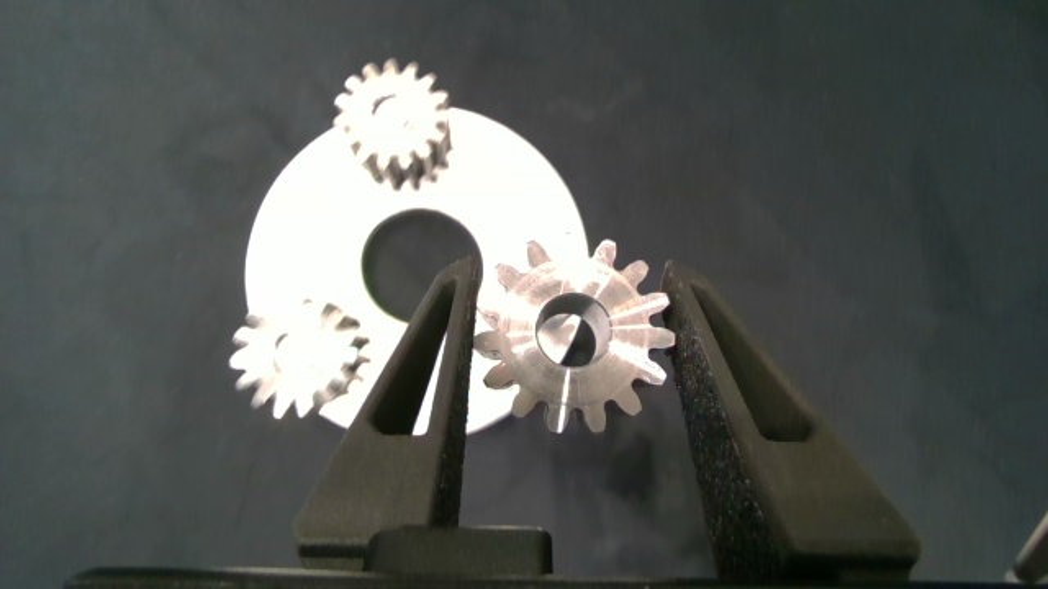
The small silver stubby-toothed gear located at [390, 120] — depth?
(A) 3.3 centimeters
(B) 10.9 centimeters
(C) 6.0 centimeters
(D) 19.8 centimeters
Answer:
(D)
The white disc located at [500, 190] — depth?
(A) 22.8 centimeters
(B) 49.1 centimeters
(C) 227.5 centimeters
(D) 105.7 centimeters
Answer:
(A)
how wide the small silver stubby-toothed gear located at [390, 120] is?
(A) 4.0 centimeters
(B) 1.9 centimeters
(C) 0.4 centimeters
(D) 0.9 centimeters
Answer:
(A)
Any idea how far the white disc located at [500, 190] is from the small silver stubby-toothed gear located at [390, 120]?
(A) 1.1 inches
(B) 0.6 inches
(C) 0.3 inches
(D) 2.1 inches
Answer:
(D)
